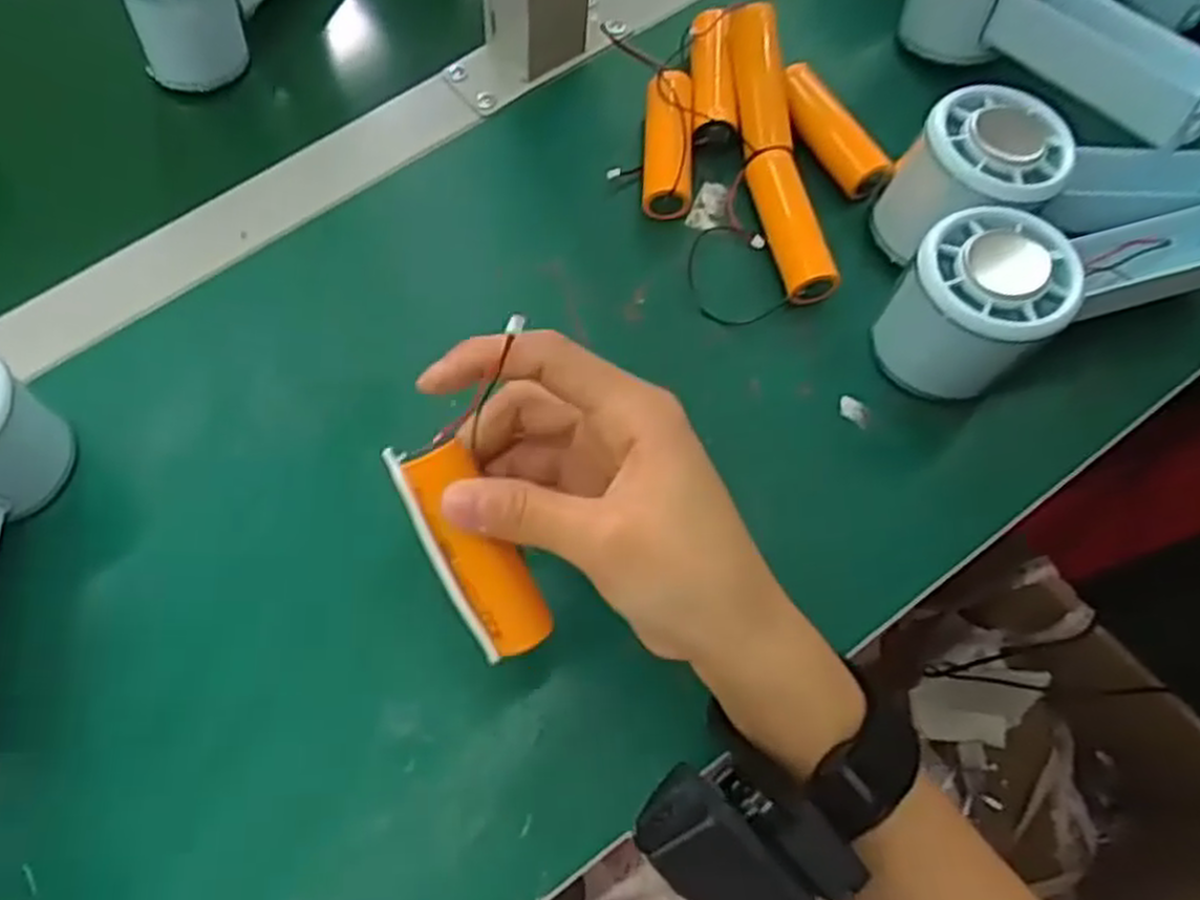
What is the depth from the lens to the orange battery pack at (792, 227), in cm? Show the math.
Edge pixels: (764, 151), (820, 301)
Real size across the view ≈ 7.3 cm
Size in the image = √((820 − 764)² + (301 − 151)²) = 160 px
Focal length ≈ 830 px
Distance from the camera = focal length × real size / size in the image = 830 × 7.3 / 160 = 37.9 cm
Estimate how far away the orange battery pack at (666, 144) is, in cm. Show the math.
Edge pixels: (667, 70), (666, 220)
Real size across the view ≈ 7.2 cm
Size in the image = √((667 − 666)² + (220 − 70)²) = 150 px
Distance from the camera = focal length × real size / size in the image = 830 × 7.2 / 150 = 39.8 cm
